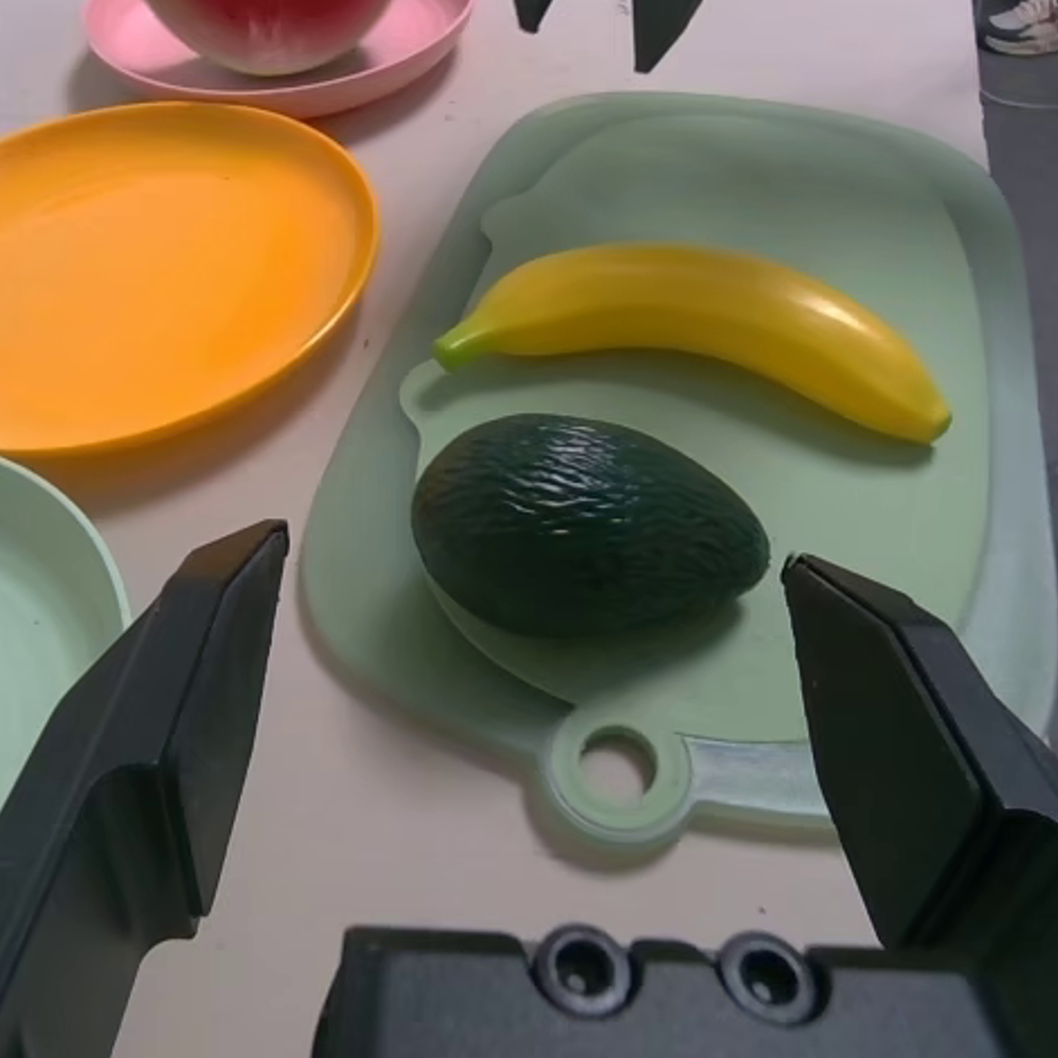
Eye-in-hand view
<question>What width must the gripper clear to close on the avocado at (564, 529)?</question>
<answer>5.2 centimetres</answer>
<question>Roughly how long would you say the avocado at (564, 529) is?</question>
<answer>8.8 centimetres</answer>
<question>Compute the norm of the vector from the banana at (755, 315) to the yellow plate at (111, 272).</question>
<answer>24.7 centimetres</answer>
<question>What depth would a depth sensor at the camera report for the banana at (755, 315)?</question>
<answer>28.2 centimetres</answer>
